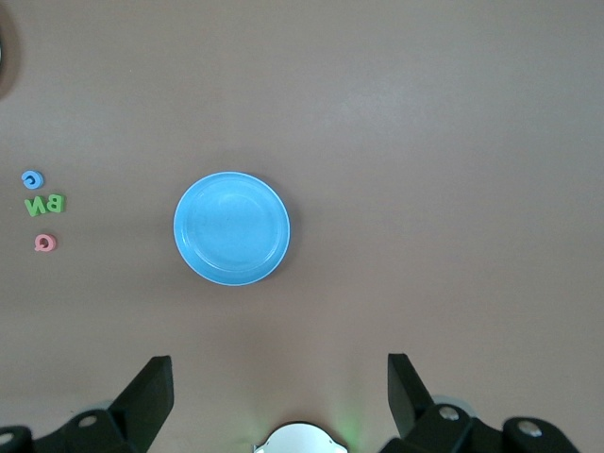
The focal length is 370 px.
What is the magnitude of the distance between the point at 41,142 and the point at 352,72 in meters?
0.544

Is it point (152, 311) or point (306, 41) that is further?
point (152, 311)

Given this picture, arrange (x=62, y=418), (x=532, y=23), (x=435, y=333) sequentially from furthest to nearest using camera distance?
(x=62, y=418)
(x=435, y=333)
(x=532, y=23)

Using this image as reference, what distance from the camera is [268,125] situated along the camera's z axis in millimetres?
608

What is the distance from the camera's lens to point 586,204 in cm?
61.7

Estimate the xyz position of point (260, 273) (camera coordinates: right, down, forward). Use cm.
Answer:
(-7.7, 7.9, 64.0)

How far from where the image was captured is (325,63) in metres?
0.585

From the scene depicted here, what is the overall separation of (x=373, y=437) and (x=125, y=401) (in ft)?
2.416

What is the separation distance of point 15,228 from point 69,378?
0.310m

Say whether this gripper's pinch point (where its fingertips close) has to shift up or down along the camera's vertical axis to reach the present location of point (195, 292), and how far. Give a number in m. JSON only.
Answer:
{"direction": "down", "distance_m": 0.058}

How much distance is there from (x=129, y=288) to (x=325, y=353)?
15.13 inches

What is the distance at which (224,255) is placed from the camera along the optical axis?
650 millimetres

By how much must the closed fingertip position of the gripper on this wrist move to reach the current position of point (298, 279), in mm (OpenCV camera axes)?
(1, 34, 497)

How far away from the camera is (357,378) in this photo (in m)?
0.698

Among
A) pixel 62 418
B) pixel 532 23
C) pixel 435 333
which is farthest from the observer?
pixel 62 418

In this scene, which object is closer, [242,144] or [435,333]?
[242,144]

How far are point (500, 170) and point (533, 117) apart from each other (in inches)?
3.81

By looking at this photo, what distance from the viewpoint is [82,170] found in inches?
24.88

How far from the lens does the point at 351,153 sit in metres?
0.613

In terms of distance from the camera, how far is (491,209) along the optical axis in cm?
62.4

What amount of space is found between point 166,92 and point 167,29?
0.096 metres

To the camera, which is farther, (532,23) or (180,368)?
(180,368)

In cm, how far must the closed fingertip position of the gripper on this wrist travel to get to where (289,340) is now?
54.4

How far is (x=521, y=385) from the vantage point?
691 mm

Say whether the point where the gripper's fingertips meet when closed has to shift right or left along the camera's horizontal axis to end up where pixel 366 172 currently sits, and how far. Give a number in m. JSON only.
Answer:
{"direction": "right", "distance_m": 0.117}

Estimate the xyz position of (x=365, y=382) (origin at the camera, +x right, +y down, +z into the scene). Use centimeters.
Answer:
(11.8, 29.7, 69.9)

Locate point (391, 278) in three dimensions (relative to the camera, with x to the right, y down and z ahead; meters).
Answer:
(0.156, 0.091, 0.655)
